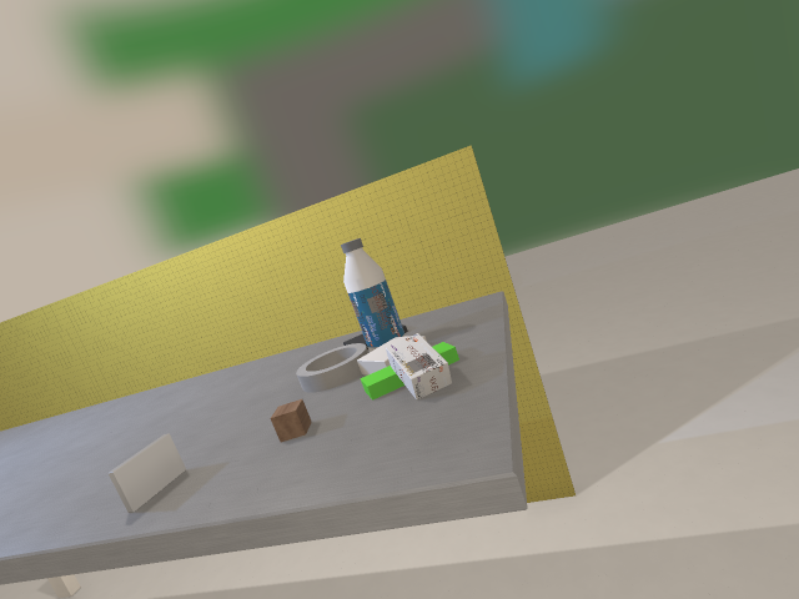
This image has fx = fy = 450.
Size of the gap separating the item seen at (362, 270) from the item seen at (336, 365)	7 millimetres
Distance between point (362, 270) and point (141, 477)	348 millimetres
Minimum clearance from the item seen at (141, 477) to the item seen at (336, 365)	169 millimetres
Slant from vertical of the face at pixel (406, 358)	72 deg
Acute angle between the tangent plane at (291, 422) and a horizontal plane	90 deg
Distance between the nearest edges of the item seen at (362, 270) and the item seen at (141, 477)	276 millimetres
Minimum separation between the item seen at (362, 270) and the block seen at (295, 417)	173 millimetres
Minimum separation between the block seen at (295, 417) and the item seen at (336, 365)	88 millimetres
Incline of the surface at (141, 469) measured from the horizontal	90 deg
